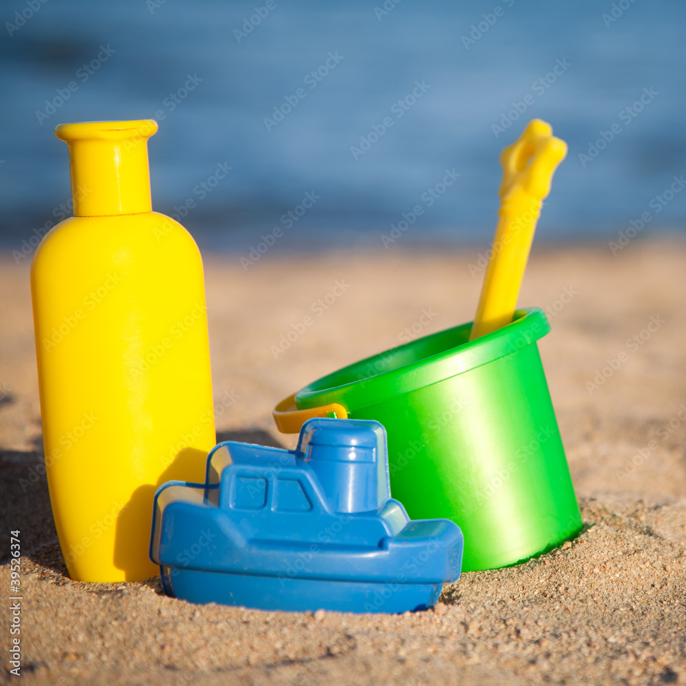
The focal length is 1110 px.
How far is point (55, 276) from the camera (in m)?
0.439
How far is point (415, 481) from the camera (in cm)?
46.1
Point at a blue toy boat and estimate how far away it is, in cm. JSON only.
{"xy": [301, 528], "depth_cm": 41.2}
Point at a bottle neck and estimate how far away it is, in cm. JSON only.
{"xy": [109, 166], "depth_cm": 44.3}
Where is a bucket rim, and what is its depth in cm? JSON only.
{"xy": [422, 367], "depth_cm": 44.7}
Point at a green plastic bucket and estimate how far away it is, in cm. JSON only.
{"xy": [468, 435], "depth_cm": 45.8}
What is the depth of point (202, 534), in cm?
41.2
